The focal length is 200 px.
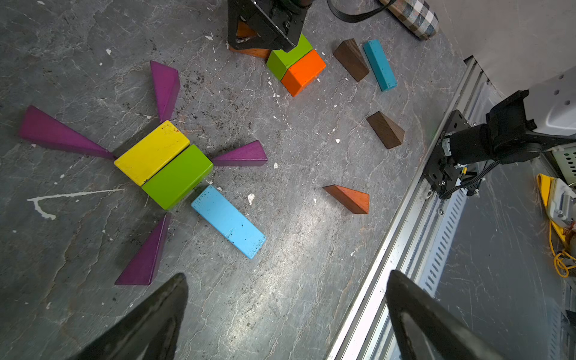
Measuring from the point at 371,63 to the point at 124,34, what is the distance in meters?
0.371

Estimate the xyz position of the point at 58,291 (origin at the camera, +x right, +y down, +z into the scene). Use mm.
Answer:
(-195, 95, 171)

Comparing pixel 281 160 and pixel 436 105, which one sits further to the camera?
pixel 436 105

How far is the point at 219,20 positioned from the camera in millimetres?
273

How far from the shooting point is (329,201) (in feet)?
0.945

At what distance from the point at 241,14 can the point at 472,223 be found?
1.717 feet

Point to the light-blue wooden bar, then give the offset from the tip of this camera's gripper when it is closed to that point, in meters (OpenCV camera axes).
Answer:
[228, 221], offset (-0.063, 0.000, 0.123)

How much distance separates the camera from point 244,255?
0.725 ft

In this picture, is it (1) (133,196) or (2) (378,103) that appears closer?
(1) (133,196)

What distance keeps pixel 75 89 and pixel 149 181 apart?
121 millimetres

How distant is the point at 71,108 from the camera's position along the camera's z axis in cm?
19.6

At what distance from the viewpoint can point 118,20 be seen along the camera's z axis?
22.6 centimetres

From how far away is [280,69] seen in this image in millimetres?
275

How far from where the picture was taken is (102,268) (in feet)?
0.602

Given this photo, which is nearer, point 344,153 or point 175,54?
point 175,54

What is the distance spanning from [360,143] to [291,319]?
0.256 metres

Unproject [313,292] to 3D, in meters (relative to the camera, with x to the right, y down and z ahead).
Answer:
(0.034, 0.143, 0.255)

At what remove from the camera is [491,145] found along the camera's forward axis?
13.26 inches

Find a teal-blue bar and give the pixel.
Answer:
(379, 65)
